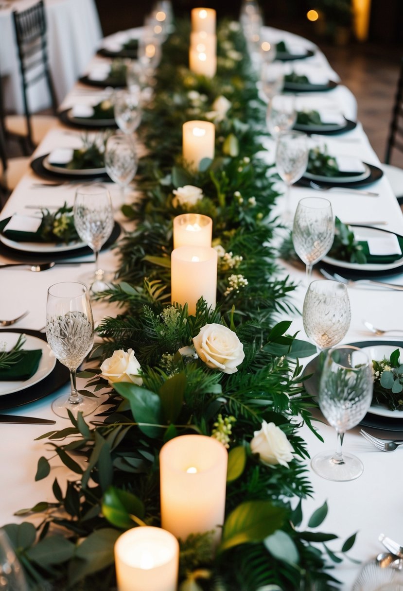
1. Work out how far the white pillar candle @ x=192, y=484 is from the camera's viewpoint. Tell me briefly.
The white pillar candle @ x=192, y=484 is at a depth of 116.8 centimeters.
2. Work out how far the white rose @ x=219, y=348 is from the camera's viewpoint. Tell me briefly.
The white rose @ x=219, y=348 is at a depth of 143.4 centimeters.
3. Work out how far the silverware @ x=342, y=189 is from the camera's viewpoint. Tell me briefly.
The silverware @ x=342, y=189 is at a depth of 245.4 centimeters.
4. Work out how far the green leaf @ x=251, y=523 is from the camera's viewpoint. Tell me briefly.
The green leaf @ x=251, y=523 is at a depth of 119.3 centimeters.
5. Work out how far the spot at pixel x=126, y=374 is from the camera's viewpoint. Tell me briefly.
The spot at pixel x=126, y=374 is at a depth of 141.8 centimeters.
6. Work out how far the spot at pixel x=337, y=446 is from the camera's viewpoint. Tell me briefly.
The spot at pixel x=337, y=446 is at a depth of 146.6 centimeters.
